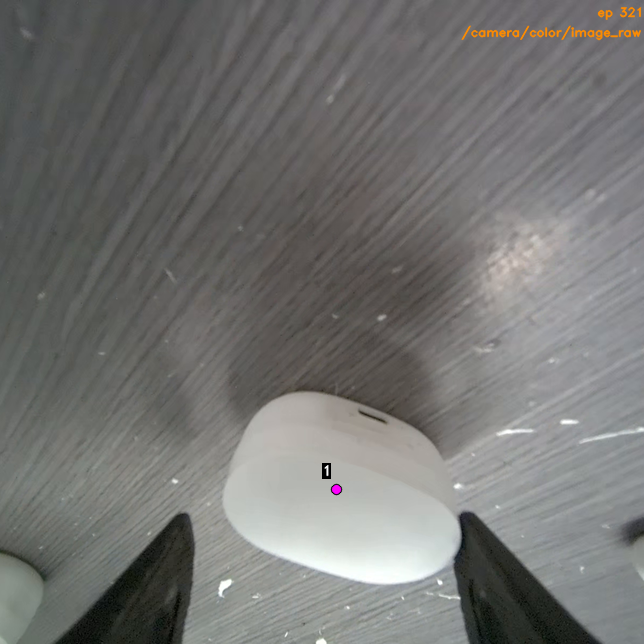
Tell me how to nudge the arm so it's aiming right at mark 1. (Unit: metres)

right by 0.003 m / up by 0.021 m

